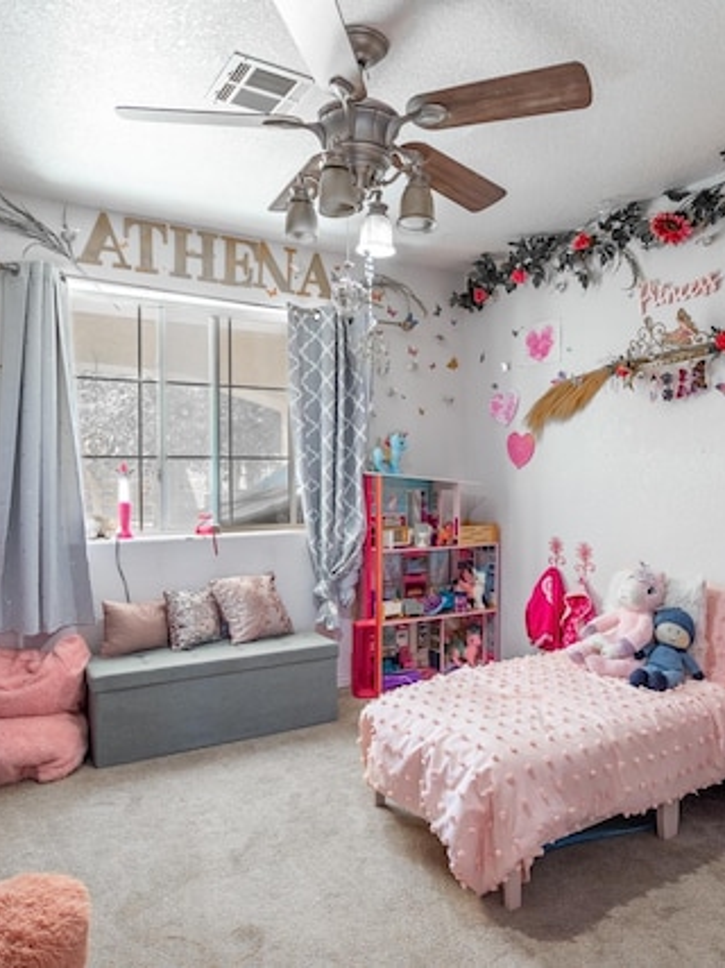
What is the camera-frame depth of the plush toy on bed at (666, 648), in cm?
272.8
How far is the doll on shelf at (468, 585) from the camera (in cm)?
405.1
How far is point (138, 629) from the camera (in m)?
3.188
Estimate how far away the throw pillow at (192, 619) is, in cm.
329.3
